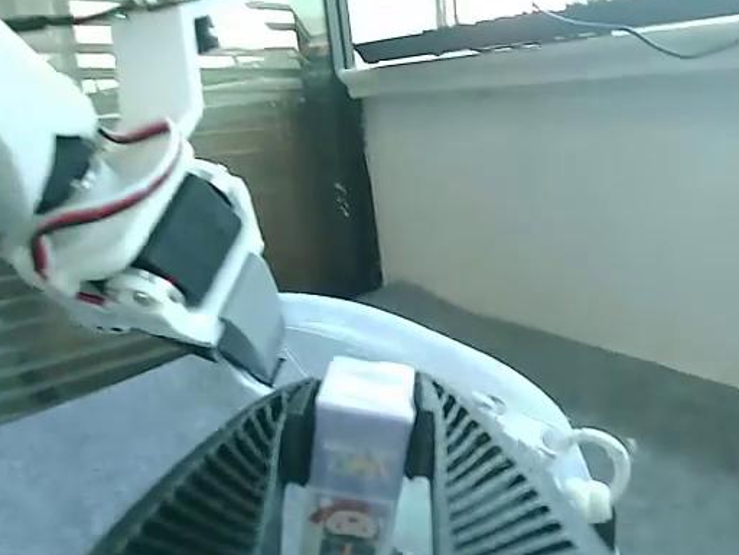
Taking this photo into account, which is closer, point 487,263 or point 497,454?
point 497,454

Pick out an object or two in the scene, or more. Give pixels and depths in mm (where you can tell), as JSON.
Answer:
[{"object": "block", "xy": [358, 464], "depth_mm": 118}, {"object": "zip ring", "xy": [596, 461]}]

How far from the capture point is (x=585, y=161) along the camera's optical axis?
556 millimetres

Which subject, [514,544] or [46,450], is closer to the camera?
[514,544]

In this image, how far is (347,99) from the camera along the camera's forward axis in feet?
2.687

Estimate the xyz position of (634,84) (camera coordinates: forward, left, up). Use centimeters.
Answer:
(50.0, -20.7, 15.1)

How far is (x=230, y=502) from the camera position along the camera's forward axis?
0.307 ft

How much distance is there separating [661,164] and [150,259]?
0.427m

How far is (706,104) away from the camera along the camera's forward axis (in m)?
0.460

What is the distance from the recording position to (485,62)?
0.590 m

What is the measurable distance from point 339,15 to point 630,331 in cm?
51.1

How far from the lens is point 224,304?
8.79 inches

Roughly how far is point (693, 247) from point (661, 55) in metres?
0.148

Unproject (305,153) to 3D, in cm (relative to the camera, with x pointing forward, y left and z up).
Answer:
(83.7, 8.2, 15.8)

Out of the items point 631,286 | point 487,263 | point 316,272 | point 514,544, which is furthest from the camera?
point 316,272

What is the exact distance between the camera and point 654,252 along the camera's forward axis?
1.713ft

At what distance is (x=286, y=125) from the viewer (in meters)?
0.820

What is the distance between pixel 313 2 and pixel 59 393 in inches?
21.21
